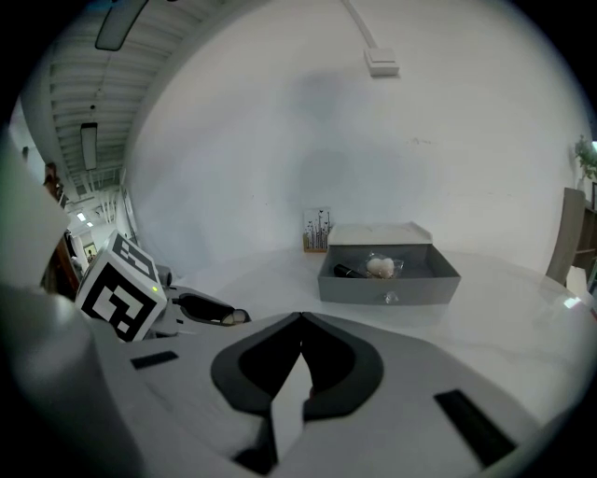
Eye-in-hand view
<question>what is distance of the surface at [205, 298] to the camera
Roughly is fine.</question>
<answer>19 cm</answer>
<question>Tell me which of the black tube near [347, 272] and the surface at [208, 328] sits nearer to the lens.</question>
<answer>The surface at [208, 328]</answer>
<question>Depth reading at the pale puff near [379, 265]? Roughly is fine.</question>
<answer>26 cm</answer>
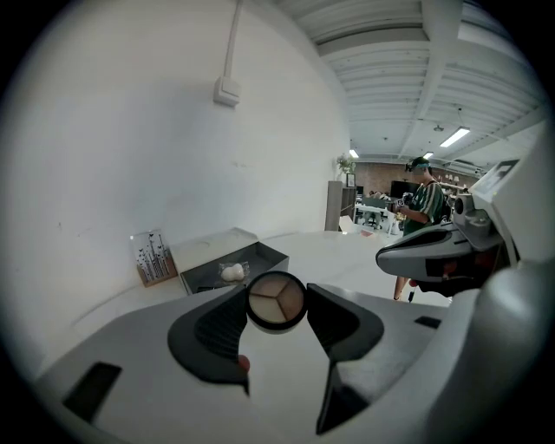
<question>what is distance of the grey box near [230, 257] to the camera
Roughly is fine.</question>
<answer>34 cm</answer>
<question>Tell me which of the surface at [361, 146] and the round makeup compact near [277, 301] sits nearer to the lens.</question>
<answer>The round makeup compact near [277, 301]</answer>
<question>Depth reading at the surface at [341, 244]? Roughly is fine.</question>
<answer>52 cm</answer>
